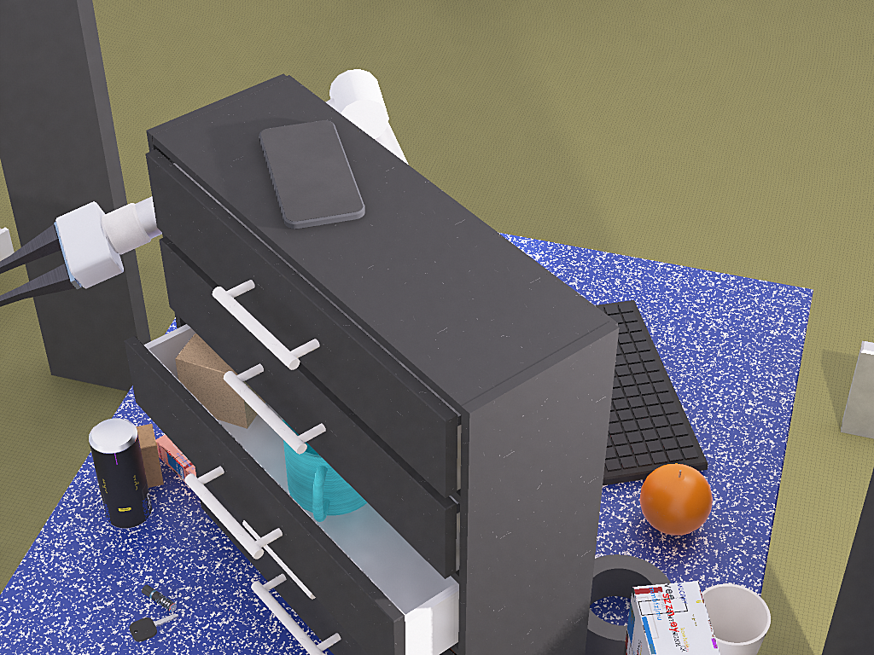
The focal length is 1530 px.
Question: Measure the straight-line distance from the phone located at (311, 175) to the key located at (148, 627).
Answer: approximately 0.57 m

Question: What distance is there between the battery located at (159, 598) and the spot at (554, 404)?
Answer: approximately 0.64 m

Question: how far away is the spot at (624, 246) from the camera in this shot
Answer: approximately 3.48 m

Question: Where along the depth axis is the spot at (554, 404), counting from the camera?
Answer: approximately 1.23 m

Question: I'd like the distance from the camera to the phone located at (311, 175).
Answer: approximately 1.37 m

Question: Which has the larger depth value, the battery located at (159, 598) or the spot at (259, 151)?
Answer: the battery located at (159, 598)

